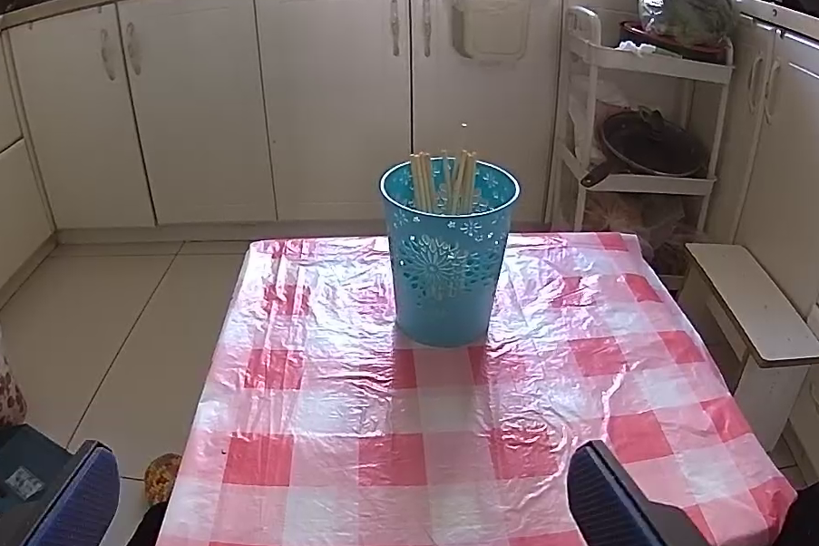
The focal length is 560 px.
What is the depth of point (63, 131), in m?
1.432
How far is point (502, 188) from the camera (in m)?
0.541
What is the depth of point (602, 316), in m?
0.581
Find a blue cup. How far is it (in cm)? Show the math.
Position in the image: (449, 254)
Edge pixels: (390, 255), (503, 254)
Size in pixels = sqrt((503 - 390)**2 + (255 - 254)**2) = 113 px
Real size ~ 10.7 cm
Distance = focal length * real size / size in pixels = 560 * 10.7 / 113 = 53.0 cm
